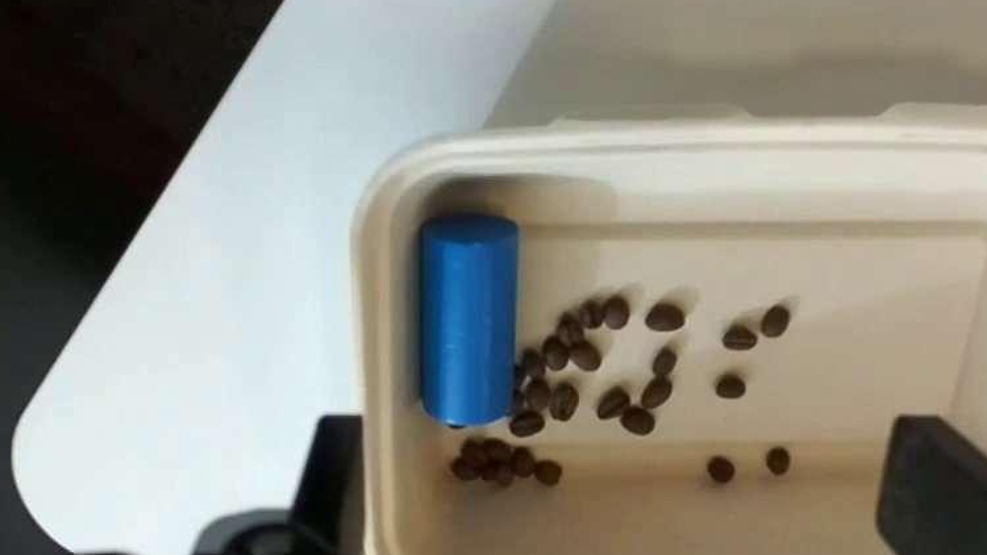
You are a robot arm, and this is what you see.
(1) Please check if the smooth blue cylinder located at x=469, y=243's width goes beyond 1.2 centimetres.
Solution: Yes
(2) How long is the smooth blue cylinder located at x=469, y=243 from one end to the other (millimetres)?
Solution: 64 millimetres
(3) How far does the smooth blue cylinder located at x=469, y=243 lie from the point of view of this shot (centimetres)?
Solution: 27.6 centimetres
